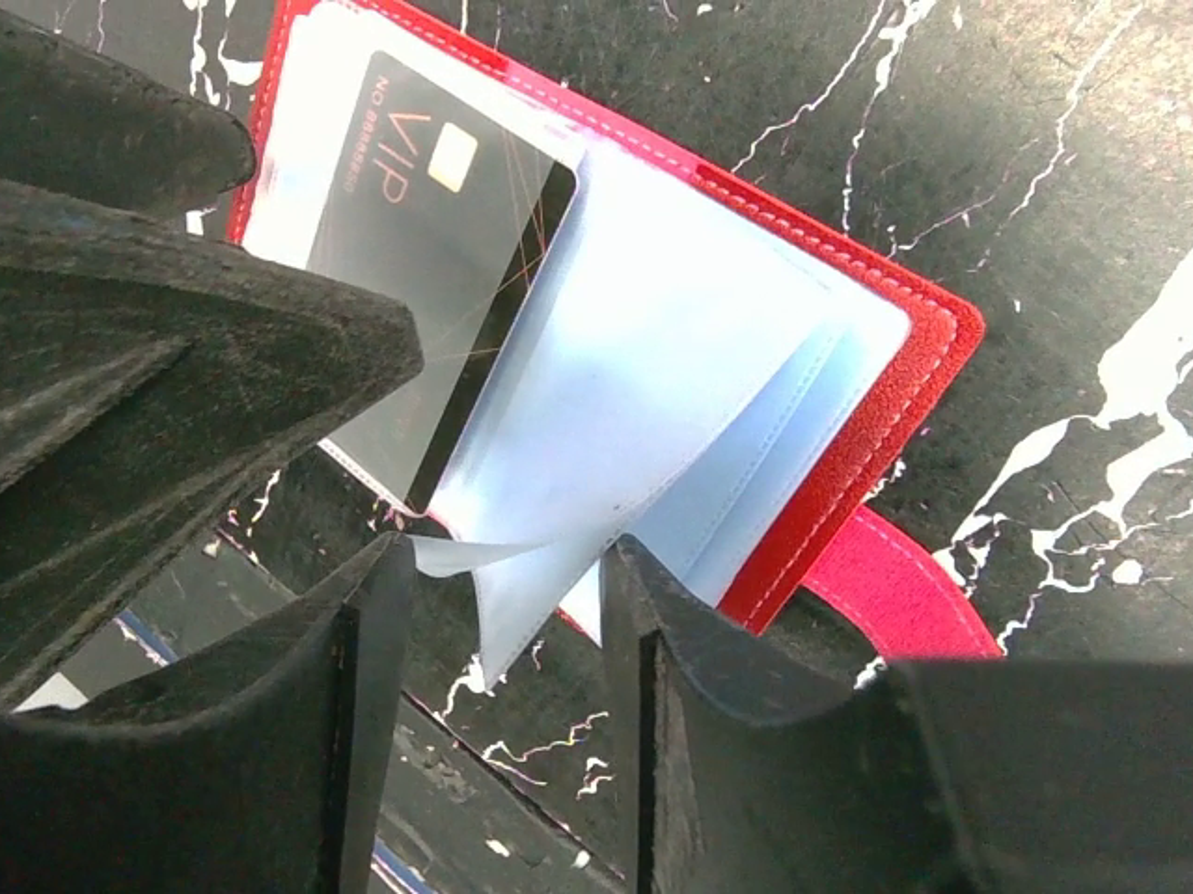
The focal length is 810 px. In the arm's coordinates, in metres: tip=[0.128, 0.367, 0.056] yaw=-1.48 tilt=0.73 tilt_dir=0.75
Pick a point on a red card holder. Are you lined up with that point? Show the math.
Red card holder: at (830, 548)
Where the gripper would land if lowered vertically: (563, 504)
Offset right in the image ≈ 0.053 m
Offset up in the image ≈ -0.005 m
Image right, in the arm's axes = (cos(yaw), sin(yaw)) = (cos(-1.48), sin(-1.48)) = (0.091, -0.996)
Image up, in the arm's axes = (-sin(yaw), cos(yaw)) = (0.996, 0.091)
Move = offset right · image right + offset up · image up = 0.053 · (0.091, -0.996) + (-0.005) · (0.996, 0.091) = (0.000, -0.053) m
Goal = tip + move = (0.128, 0.367) + (0.000, -0.053) = (0.128, 0.314) m
Length of the move = √(0.000² + (-0.053)²) = 0.053 m
Lined up (within 0.02 m)? 0.053 ≥ 0.02, so no
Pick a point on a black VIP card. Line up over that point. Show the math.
Black VIP card: at (452, 194)
Where the gripper would land if lowered vertically: (563, 504)
Offset right in the image ≈ -0.025 m
Offset up in the image ≈ 0.063 m
Image right, in the arm's axes = (cos(yaw), sin(yaw)) = (cos(-1.48), sin(-1.48)) = (0.091, -0.996)
Image up, in the arm's axes = (-sin(yaw), cos(yaw)) = (0.996, 0.091)
Move = offset right · image right + offset up · image up = -0.025 · (0.091, -0.996) + 0.063 · (0.996, 0.091) = (0.060, 0.031) m
Goal = tip + move = (0.128, 0.367) + (0.060, 0.031) = (0.188, 0.398) m
Length of the move = √(0.060² + 0.031²) = 0.068 m
Lined up before moving (within 0.02 m)? 0.068 ≥ 0.02, so no
